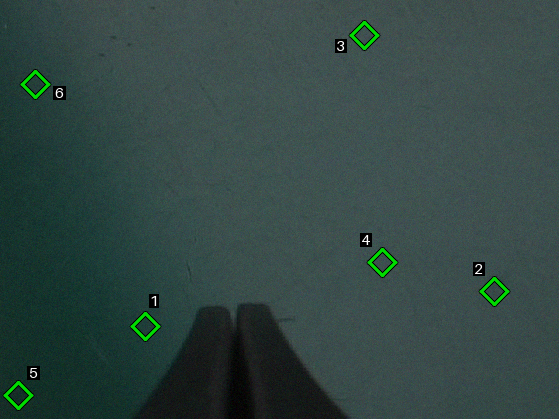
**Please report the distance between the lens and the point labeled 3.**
35.3 centimetres

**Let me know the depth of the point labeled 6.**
33.2 centimetres

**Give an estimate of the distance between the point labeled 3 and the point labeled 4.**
13.3 centimetres

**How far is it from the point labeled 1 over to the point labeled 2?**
15.9 centimetres

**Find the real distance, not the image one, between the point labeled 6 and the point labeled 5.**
16.2 centimetres

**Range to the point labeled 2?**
29.9 centimetres

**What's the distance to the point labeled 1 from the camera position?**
28.3 centimetres

